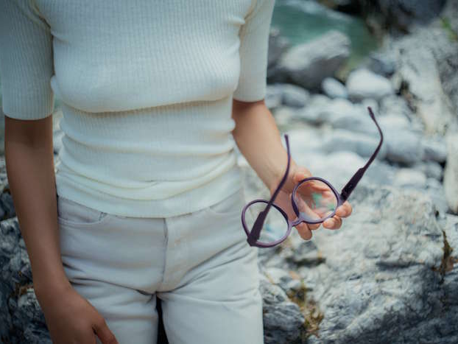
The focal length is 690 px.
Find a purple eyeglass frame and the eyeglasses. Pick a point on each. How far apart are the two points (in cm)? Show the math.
Purple eyeglass frame: pixel (300, 219), depth ≈ 76.7 cm
Eyeglasses: pixel (303, 204), depth ≈ 78.7 cm
Offset across the image ≈ 1.7 cm
Depth offset = 78.7 - 76.7 = 2.0 cm
Straight-line distance = √(offset across the image² + depth offset²) = √(1.7² + 2.0²) = 2.6 cm
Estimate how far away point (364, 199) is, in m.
1.031
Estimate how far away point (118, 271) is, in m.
0.782
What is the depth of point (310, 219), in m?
0.767
